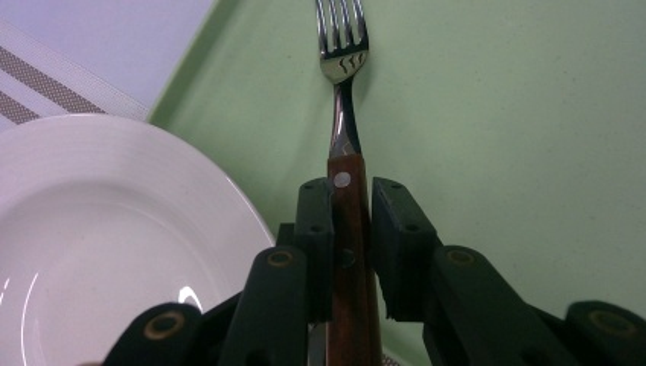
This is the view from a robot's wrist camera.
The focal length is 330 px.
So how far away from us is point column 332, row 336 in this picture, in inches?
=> 3.4
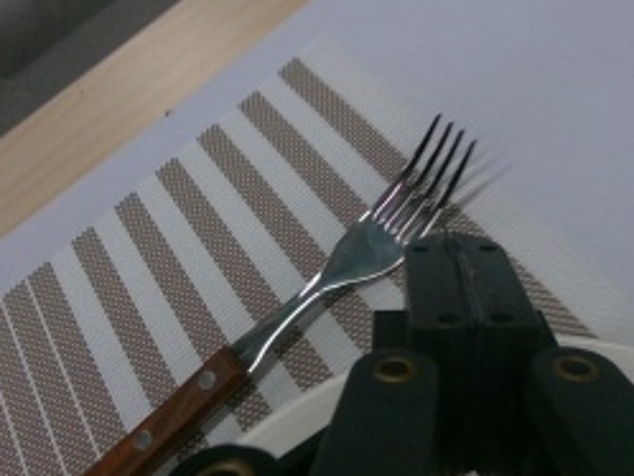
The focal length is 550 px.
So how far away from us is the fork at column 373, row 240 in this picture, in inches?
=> 7.9
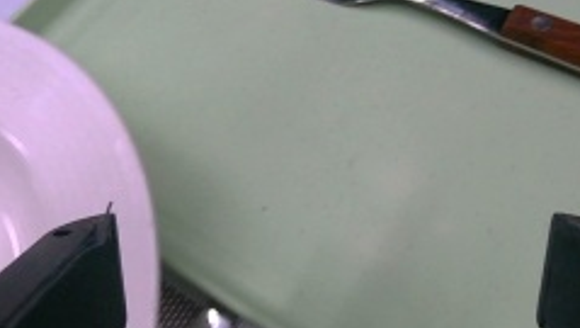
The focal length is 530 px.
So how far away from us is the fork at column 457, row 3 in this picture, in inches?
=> 7.9
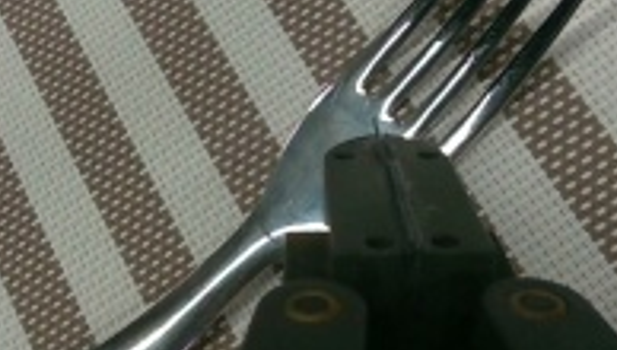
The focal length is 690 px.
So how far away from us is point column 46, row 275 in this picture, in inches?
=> 5.1
